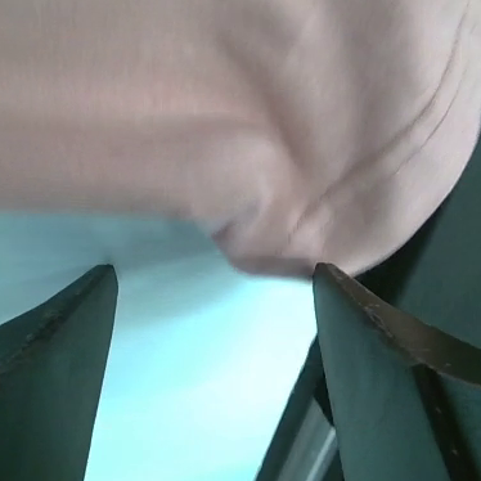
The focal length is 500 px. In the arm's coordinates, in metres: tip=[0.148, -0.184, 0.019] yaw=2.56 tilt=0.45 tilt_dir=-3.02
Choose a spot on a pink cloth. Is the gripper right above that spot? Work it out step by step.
Pink cloth: pixel (261, 72)
Spot straight below the gripper: (200, 254)
Gap right in the image ≈ 0.019 m
Gap up in the image ≈ 0.055 m
Image right, in the arm's axes = (cos(yaw), sin(yaw)) = (cos(2.56), sin(2.56)) = (-0.836, 0.549)
Image up, in the arm's axes = (-sin(yaw), cos(yaw)) = (-0.549, -0.836)
Move = gap right × image right + gap up × image up = 0.019 × (-0.836, 0.549) + 0.055 × (-0.549, -0.836) = (-0.046, -0.036) m
Target = tip + move = (0.148, -0.184) + (-0.046, -0.036) = (0.102, -0.220) m
Length of the move = √((-0.046)² + (-0.036)²) = 0.058 m
Lined up (within 0.02 m)? 0.058 ≥ 0.02, so no
